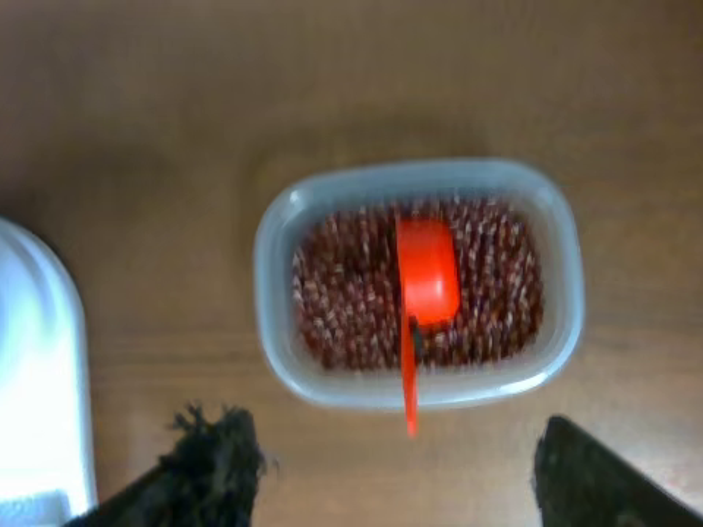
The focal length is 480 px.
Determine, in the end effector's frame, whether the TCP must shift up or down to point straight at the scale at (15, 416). down
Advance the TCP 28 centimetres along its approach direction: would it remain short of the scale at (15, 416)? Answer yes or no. no
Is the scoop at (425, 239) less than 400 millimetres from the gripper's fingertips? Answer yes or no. yes
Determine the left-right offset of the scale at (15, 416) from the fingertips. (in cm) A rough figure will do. left by 24 centimetres
